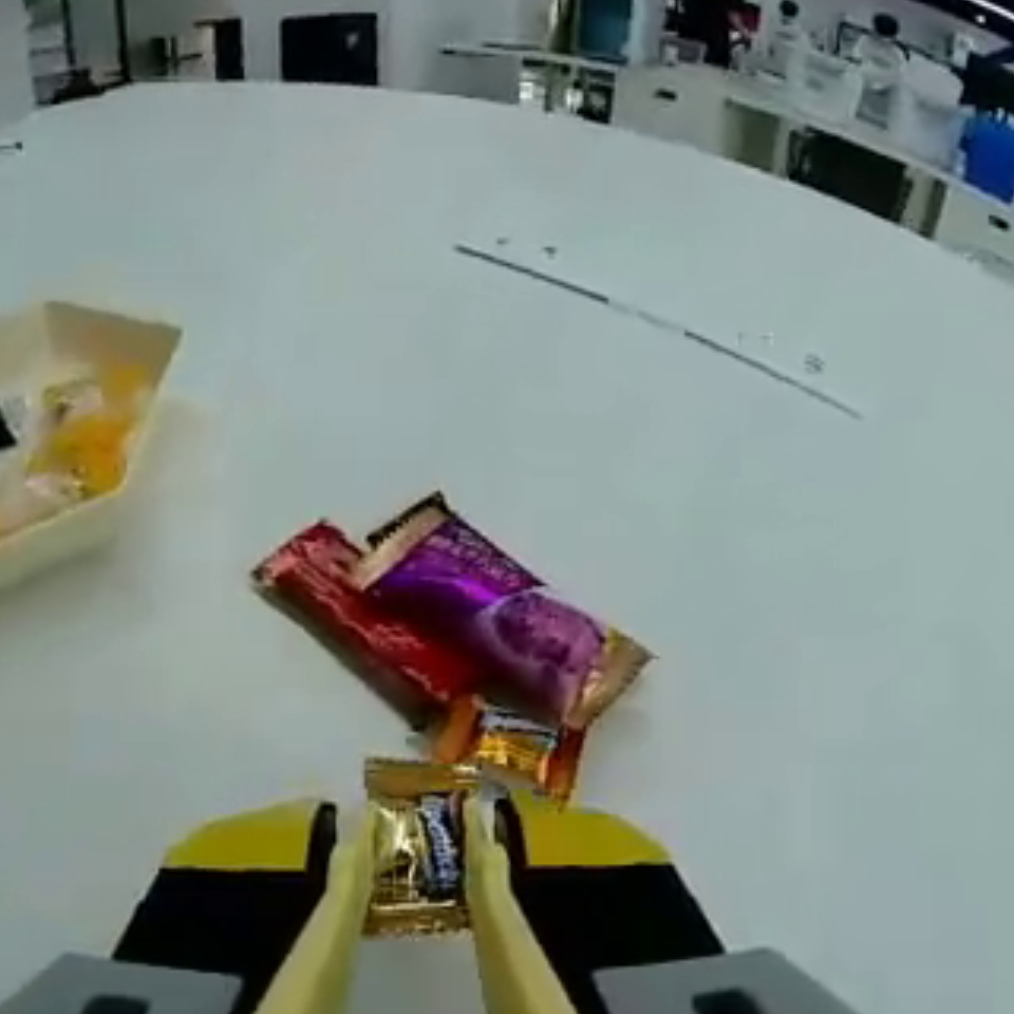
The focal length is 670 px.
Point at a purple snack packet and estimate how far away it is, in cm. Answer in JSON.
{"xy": [448, 581], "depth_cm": 19.5}
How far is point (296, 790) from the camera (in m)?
0.174
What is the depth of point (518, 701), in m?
0.181
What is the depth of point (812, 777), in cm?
17.2
